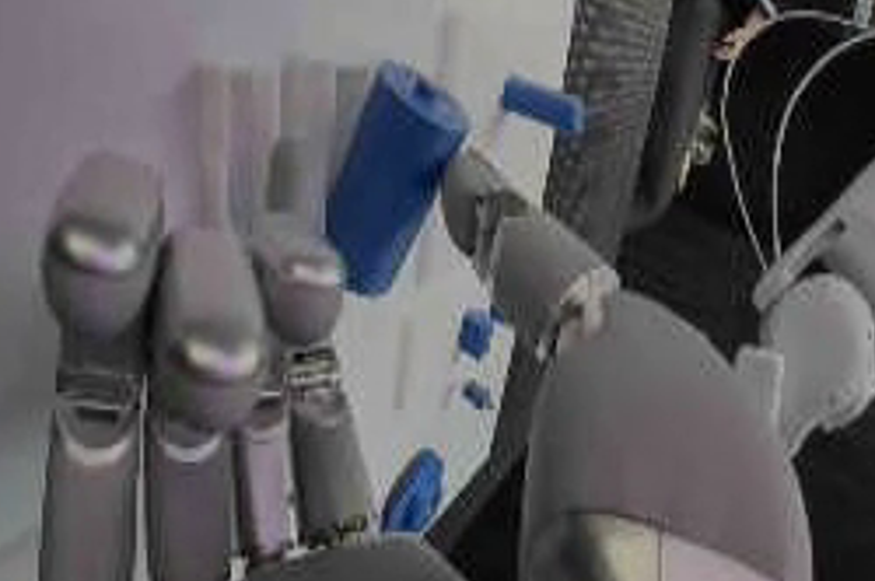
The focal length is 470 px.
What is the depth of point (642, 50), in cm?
47.6
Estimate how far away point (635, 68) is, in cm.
46.9
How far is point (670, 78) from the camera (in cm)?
116.0
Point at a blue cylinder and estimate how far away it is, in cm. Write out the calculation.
Pixel: (400, 148)
Endpoints: (345, 162), (427, 202)
Size in the image = √((427 − 345)² + (202 − 162)²) = 91 px
Physical size ≈ 2.9 cm
Distance = focal length × physical size ÷ size in the image = 470 × 2.9 ÷ 91 = 15.0 cm
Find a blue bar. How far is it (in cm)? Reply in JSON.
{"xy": [523, 96], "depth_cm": 22.7}
